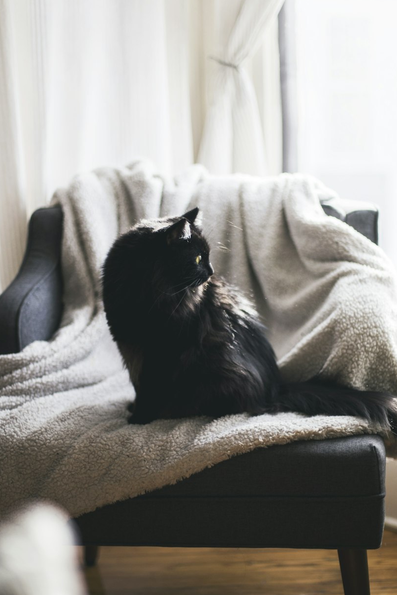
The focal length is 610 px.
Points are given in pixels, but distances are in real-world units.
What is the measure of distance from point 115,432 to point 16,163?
1.03 m

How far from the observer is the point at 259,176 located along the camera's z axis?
231 cm

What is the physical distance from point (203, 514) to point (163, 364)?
12.3 inches

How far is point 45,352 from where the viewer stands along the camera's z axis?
151 centimetres

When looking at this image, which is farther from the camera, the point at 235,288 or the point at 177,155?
the point at 177,155

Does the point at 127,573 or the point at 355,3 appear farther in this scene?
the point at 355,3

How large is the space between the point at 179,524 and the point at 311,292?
0.68m

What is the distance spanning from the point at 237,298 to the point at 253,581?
809 millimetres

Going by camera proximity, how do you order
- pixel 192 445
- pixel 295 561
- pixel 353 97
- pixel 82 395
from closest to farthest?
pixel 192 445 < pixel 82 395 < pixel 295 561 < pixel 353 97

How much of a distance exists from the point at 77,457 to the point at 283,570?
83cm

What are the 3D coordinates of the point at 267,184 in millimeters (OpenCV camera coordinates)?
(201, -327, 1782)

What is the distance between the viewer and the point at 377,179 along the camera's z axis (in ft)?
6.83

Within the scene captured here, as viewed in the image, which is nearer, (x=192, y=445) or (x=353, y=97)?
(x=192, y=445)

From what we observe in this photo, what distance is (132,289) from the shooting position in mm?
1280

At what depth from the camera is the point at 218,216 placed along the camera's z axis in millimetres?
1771

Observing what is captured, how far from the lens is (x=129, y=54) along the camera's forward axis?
2.21 meters

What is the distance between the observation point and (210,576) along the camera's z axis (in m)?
1.69

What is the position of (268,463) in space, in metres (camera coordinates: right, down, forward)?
(0.13, 0.32, 1.15)

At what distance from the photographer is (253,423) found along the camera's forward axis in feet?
3.97

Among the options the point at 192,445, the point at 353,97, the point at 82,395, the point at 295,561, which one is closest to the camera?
the point at 192,445

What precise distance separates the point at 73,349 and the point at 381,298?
0.78 m

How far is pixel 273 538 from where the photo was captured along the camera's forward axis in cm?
117

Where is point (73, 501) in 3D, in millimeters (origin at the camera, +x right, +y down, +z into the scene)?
(-242, 396, 1181)
